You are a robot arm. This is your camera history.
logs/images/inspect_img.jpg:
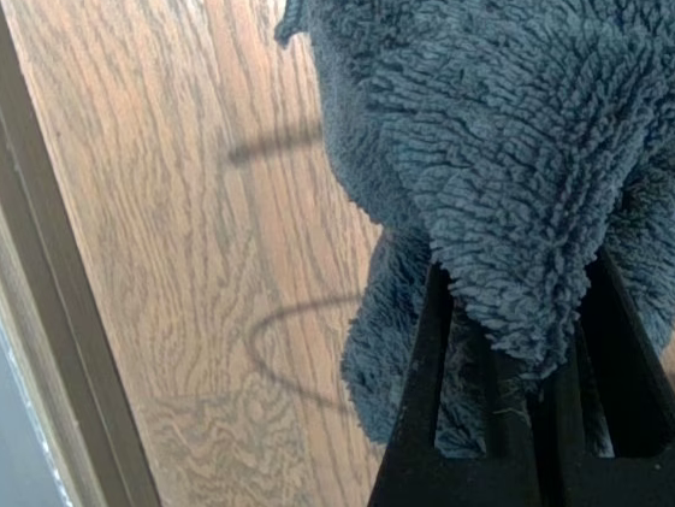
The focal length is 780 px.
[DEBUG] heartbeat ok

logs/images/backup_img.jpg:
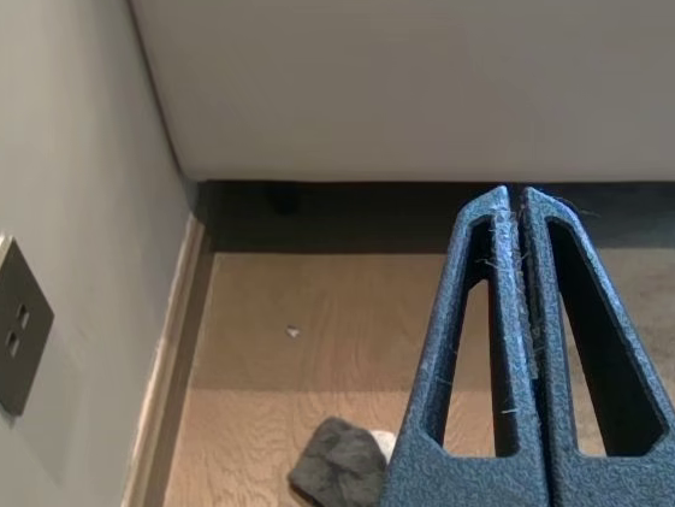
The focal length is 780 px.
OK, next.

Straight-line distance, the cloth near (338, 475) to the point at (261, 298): 0.285 m.
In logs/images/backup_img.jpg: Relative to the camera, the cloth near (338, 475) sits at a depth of 0.791 m.
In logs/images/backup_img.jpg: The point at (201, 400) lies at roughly 0.912 m from the camera.
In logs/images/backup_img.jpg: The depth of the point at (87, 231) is 0.672 m.
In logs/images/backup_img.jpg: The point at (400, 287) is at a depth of 1.001 m.
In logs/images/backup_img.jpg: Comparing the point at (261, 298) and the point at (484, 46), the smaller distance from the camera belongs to the point at (484, 46).
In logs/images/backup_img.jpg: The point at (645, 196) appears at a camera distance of 1.071 m.
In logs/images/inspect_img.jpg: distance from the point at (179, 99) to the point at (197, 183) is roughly 0.053 m
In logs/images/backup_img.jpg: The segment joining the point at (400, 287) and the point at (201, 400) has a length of 0.276 m.
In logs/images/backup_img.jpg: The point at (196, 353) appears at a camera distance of 0.956 m.
